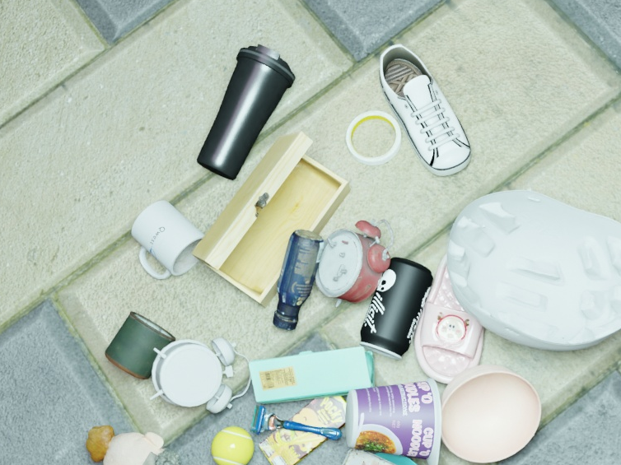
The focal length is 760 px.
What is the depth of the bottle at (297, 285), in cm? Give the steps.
Edges: (308, 230), (283, 329)
Actual span across the view ~ 16.2 cm
Span in pixels = sqrt((308 - 283)**2 + (329 - 230)**2) = 102 px
Distance = focal length * actual span / span in pixels = 760 * 16.2 / 102 = 120.7 cm
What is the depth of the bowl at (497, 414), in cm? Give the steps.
Edges: (441, 414), (541, 414)
Actual span across the view ~ 14.8 cm
Span in pixels = 541 - 441 = 100 px
Distance = focal length * actual span / span in pixels = 760 * 14.8 / 100 = 112.5 cm
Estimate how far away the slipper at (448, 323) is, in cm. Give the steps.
Edges: (434, 276), (478, 363)
Actual span across the view ~ 15.2 cm
Span in pixels = sqrt((478 - 434)**2 + (363 - 276)**2) = 97 px
Distance = focal length * actual span / span in pixels = 760 * 15.2 / 97 = 119.1 cm
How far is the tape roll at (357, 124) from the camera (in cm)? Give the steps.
Edges: (345, 137), (401, 137)
Actual span across the view ~ 9.6 cm
Span in pixels = 401 - 345 = 56 px
Distance = focal length * actual span / span in pixels = 760 * 9.6 / 56 = 130.3 cm
